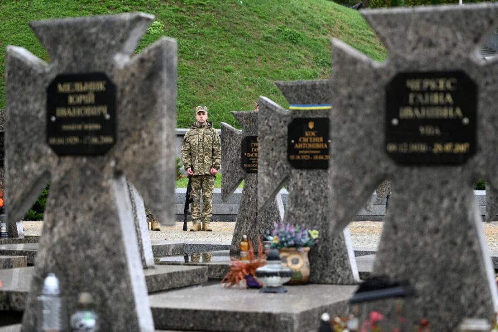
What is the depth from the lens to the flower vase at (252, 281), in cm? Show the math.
Edges: (246, 285), (261, 285)
True span parallel to the image plane ≈ 12.7 cm
Span in the image = 261 - 246 = 15 px
Focal length ≈ 1500 px
Distance from the camera = focal length · true span / span in the image = 1500 · 12.7 / 15 = 1270.0 cm
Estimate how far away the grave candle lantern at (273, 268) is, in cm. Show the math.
Edges: (273, 248), (273, 293)
True span parallel to the image plane ≈ 35.0 cm
Span in the image = 293 - 248 = 45 px
Distance from the camera = focal length · true span / span in the image = 1500 · 35.0 / 45 = 1166.7 cm
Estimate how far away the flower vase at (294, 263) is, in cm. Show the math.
Edges: (294, 247), (294, 284)
True span parallel to the image plane ≈ 31.6 cm
Span in the image = 284 - 247 = 37 px
Distance from the camera = focal length · true span / span in the image = 1500 · 31.6 / 37 = 1281.1 cm
